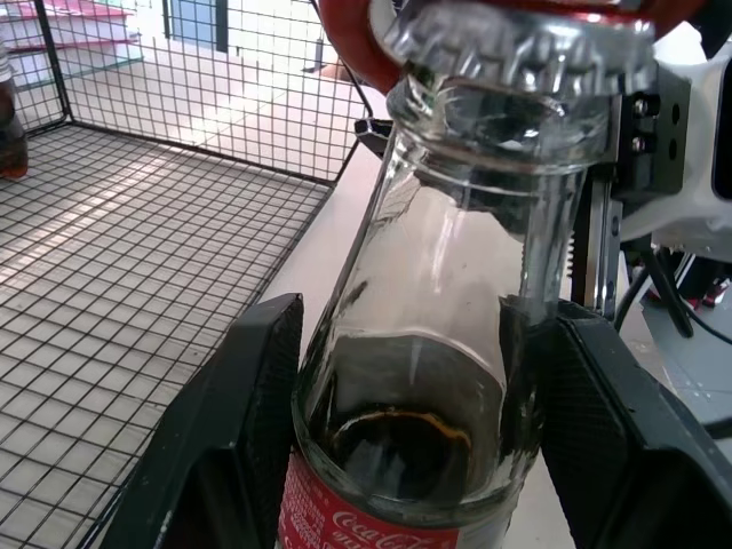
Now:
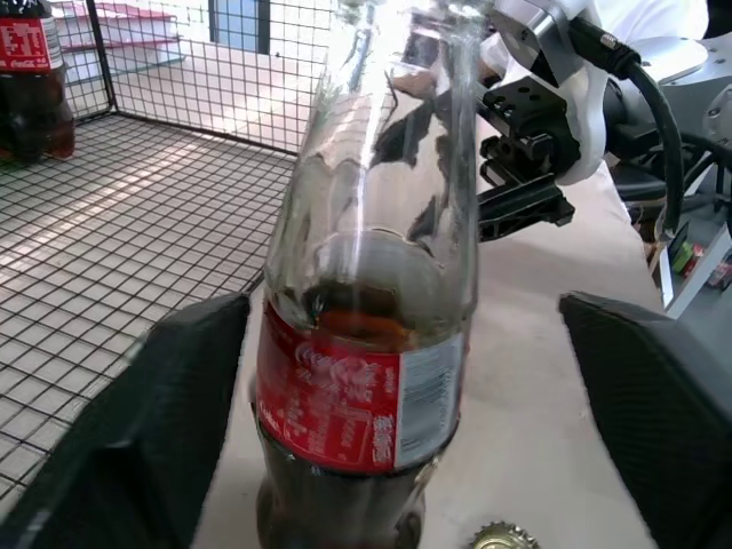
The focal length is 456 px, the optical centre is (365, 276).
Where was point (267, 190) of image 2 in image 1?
[243, 210]
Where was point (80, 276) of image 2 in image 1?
[46, 320]
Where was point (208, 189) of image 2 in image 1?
[181, 211]
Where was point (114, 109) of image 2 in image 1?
[70, 119]
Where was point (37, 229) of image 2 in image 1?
out of view
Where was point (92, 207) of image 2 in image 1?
[53, 236]
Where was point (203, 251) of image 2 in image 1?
[181, 284]
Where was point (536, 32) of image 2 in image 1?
moved
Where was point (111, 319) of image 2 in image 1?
[85, 370]
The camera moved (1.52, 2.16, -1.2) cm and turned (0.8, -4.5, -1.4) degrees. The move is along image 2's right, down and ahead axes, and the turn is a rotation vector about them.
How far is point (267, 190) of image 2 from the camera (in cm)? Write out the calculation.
Match in image 1: (243, 210)
Lens distortion: small
Corrected for the turn = (243, 210) rotated by (-0.8, 4.5, 1.4) degrees = (282, 215)
Shift in y = 215 - 190 = 25 px
Pixels from centre = 215 - 276 = -61 px
Depth = (focal length * move down - pixels from centre * move ahead) / shift = (456 * 2.16 - (-61) * (-1.2)) / 25 = (984.96 - 73.2) / 25 = 911.76 / 25 = 36.5 cm
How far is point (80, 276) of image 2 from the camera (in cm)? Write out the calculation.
Match in image 1: (46, 320)
Lens distortion: small
Corrected for the turn = (46, 320) rotated by (-0.8, 4.5, 1.4) degrees = (95, 317)
Shift in y = 317 - 276 = 41 px
Pixels from centre = 317 - 276 = 41 px
Depth = (focal length * move down - pixels from centre * move ahead) / shift = (456 * 2.16 - 41 * (-1.2)) / 41 = (984.96 - (-49.2)) / 41 = 1034.16 / 41 = 25.2 cm
